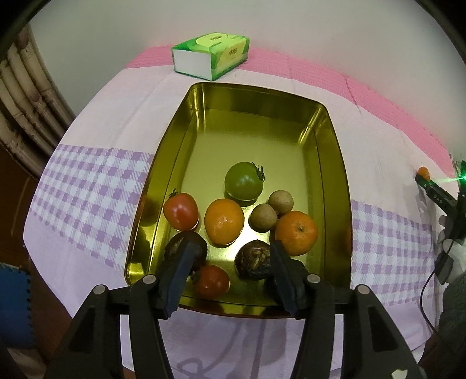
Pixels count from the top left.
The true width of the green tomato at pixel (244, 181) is 1.4 inches.
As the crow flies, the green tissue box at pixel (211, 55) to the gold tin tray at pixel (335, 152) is 9.3 inches.
